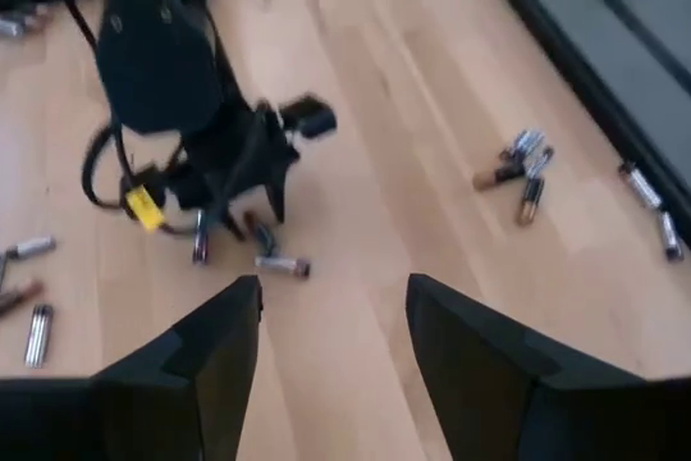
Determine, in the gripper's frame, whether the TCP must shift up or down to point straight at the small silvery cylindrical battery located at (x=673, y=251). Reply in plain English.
To aim directly at the small silvery cylindrical battery located at (x=673, y=251), the end effector must shift, in its own frame, down.
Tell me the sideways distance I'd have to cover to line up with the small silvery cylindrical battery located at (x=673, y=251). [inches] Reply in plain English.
The lateral offset of the small silvery cylindrical battery located at (x=673, y=251) from the gripper fingertips is 12.7 in to the right.
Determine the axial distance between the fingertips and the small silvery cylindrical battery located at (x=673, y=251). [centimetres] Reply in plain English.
Ignoring sideways offset, the small silvery cylindrical battery located at (x=673, y=251) is ahead of the fingertips along the tool axis by 23.7 cm.
